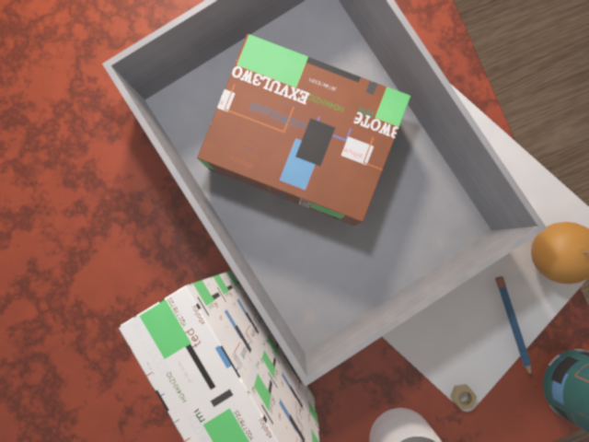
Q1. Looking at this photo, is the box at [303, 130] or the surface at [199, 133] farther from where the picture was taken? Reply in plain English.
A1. The farther one is the surface at [199, 133].

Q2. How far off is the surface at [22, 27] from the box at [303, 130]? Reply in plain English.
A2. ~41.3 cm

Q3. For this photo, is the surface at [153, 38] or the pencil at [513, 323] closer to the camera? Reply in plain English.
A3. The surface at [153, 38].

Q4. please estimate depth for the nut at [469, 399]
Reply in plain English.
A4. Estimated at 59.7 cm.

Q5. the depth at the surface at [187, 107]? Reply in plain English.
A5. That's 62.3 cm.

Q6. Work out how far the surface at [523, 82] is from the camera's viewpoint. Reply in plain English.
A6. The surface at [523, 82] sits about 133.0 cm away.

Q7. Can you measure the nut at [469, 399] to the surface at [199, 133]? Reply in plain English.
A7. ~48.2 cm

